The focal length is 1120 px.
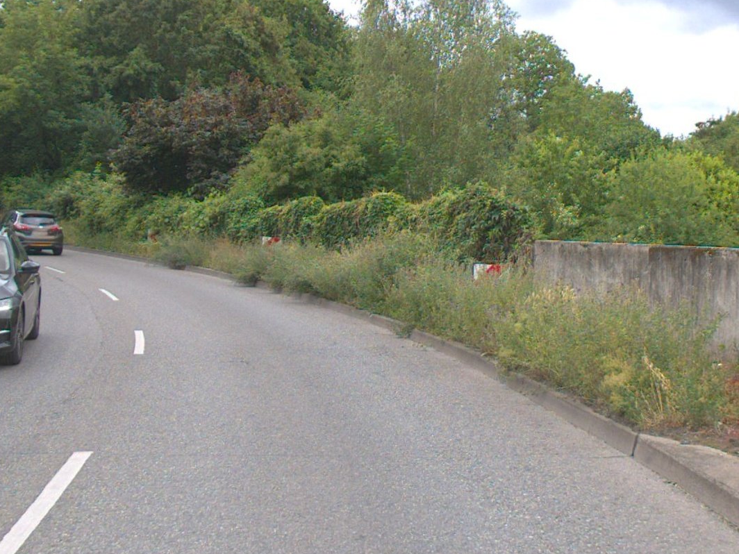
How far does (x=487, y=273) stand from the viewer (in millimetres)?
14979

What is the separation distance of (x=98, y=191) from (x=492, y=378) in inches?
1464

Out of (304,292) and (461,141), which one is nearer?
(304,292)

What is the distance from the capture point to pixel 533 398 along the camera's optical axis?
1034cm

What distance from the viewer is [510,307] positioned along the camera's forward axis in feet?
41.0

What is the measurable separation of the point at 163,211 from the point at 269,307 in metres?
18.8

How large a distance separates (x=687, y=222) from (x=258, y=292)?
18404 mm

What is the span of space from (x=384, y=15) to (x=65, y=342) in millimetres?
23495

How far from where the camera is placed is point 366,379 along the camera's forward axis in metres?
11.6

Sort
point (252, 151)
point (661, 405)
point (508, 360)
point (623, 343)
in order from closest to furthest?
point (661, 405) < point (623, 343) < point (508, 360) < point (252, 151)

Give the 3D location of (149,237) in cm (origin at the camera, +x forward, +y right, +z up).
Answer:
(3950, -765, 132)

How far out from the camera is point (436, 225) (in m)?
19.1

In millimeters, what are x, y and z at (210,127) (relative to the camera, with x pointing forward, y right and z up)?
(39453, -5584, 4996)

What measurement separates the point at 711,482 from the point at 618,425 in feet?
5.66

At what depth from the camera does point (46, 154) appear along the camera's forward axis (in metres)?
52.9

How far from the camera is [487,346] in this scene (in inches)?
496

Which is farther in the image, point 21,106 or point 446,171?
point 21,106

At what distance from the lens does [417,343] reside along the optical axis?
49.7ft

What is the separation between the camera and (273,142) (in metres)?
34.1

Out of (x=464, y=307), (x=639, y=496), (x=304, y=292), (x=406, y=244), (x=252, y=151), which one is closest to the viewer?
(x=639, y=496)

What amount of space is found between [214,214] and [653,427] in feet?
93.9

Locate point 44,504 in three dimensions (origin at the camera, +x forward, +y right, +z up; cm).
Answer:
(652, -184, -122)

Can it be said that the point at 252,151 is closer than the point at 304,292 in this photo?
No
